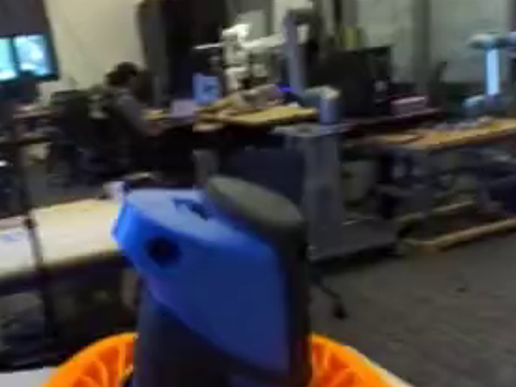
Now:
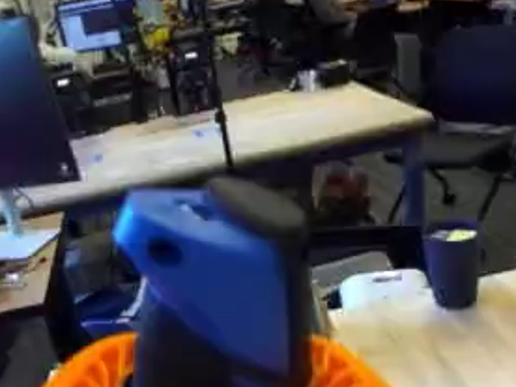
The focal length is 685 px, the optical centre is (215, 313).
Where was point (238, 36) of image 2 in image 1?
[45, 145]
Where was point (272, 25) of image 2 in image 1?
[79, 135]
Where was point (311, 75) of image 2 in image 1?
[117, 185]
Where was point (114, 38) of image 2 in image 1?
out of view
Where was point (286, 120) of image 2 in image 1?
[96, 227]
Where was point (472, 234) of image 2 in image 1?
hidden
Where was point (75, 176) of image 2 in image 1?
out of view
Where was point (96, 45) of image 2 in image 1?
out of view
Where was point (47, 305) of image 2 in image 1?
out of view
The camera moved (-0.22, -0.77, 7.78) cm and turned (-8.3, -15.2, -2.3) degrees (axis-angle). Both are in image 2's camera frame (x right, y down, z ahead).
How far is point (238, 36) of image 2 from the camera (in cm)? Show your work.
In image 1: (45, 145)
Lens distortion: small
Without the rotation = (45, 145) rotated by (8.3, 15.2, 2.3) degrees = (236, 38)
Disparity in x = 236 − 238 = -2 px, too small to triangulate
Depth by eye ≈ 471.9 cm
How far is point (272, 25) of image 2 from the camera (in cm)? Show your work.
In image 1: (79, 135)
Lens distortion: small
Without the rotation = (79, 135) rotated by (8.3, 15.2, 2.3) degrees = (270, 26)
Disparity in x = 270 − 272 = -2 px, too small to triangulate
Depth by eye ≈ 461.2 cm
